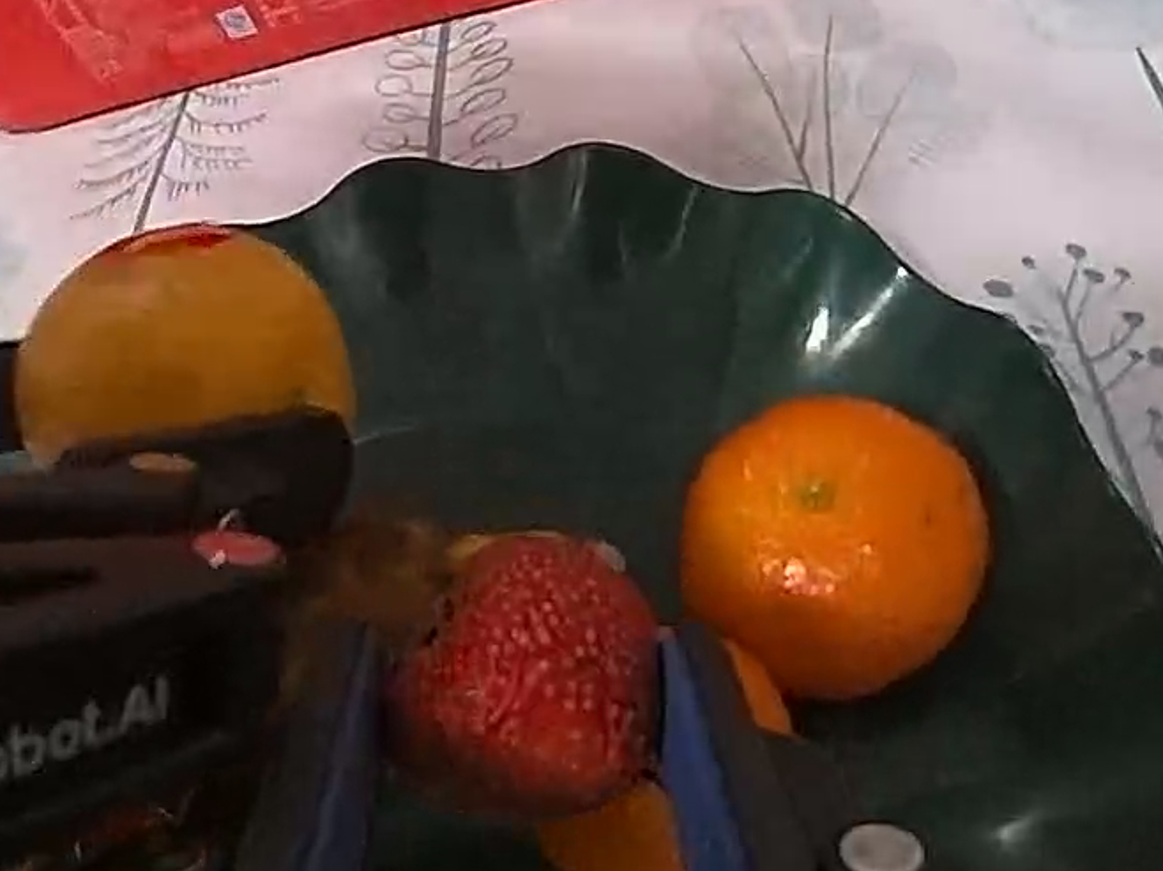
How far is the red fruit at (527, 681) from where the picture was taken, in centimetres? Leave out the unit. 10.3
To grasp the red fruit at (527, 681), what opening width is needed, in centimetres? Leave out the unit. 2.7
